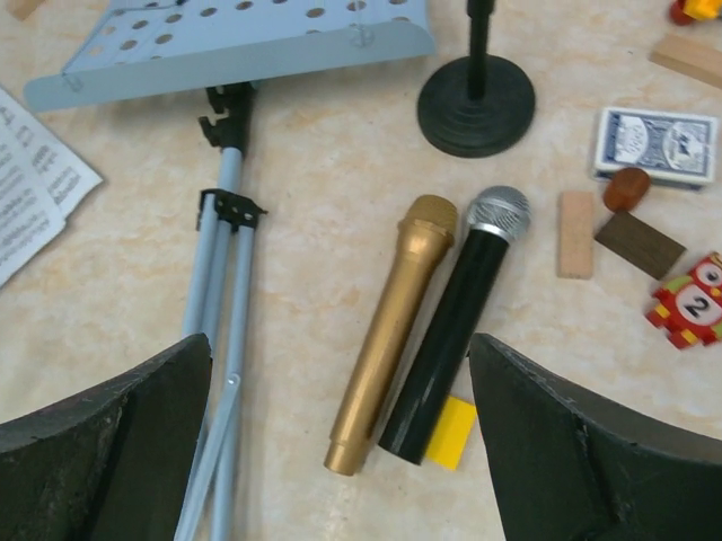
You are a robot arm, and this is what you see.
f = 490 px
Test item: indicate whether the yellow block near 457,417 is located left or right of the gripper.
Right.

The black microphone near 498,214, relative to the gripper: left side or right side?
Right.

left/right distance from the fingertips to the mic holder near 477,95
In centimeters, please.
12.0 cm to the right.

how far ahead along the gripper direction is the mic holder near 477,95
In centimeters, please.
Around 33.5 cm.

How far forward is the yellow block near 457,417, measured from the fingertips along where the gripper points? In centimeters, please.
Around 7.5 cm.

